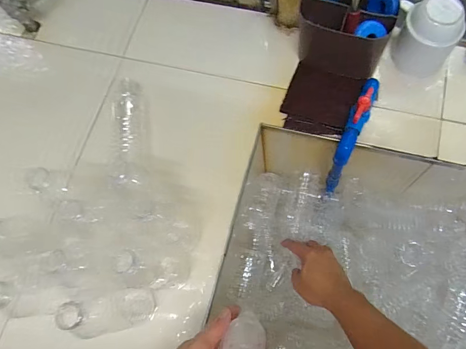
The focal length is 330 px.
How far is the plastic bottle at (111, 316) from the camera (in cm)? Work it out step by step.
Endpoints: (55, 325), (156, 301)
Actual size ≈ 12.8 cm
Apparent size = √((156 − 55)² + (325 − 301)²) = 104 px
Depth = focal length × actual size / apparent size = 330 × 12.8 / 104 = 40.6 cm
